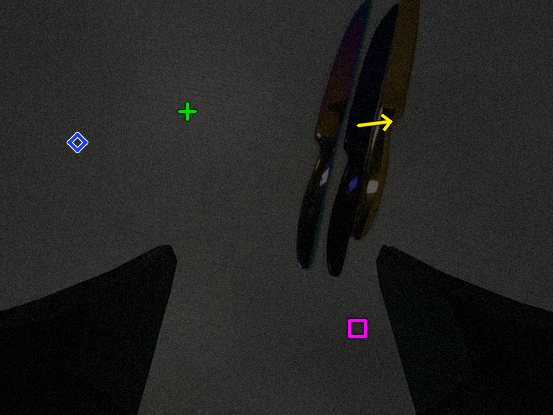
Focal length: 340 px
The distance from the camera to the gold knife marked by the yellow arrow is 10.3 inches.
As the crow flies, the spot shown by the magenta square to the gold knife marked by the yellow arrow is 6.5 inches.
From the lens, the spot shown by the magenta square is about 10.7 inches away.
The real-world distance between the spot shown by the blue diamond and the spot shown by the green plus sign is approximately 3.8 inches.
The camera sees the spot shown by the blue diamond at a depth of 11.0 inches.
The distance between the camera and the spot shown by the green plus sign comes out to 10.8 inches.
